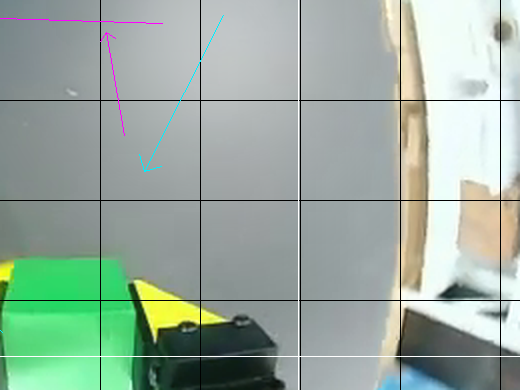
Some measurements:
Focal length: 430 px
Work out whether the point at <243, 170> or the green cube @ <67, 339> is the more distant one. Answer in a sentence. The point at <243, 170> is further.
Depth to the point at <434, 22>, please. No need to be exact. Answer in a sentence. It's 1246mm away.
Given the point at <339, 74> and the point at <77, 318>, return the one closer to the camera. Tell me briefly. Should be the point at <77, 318>.
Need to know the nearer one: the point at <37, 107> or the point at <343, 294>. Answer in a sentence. The point at <37, 107> is the nearer one.
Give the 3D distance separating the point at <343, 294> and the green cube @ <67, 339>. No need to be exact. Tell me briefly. Close to 227mm.
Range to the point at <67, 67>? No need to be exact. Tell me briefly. Estimated at 167mm.
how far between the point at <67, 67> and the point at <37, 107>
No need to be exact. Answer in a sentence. That's roughly 23mm.
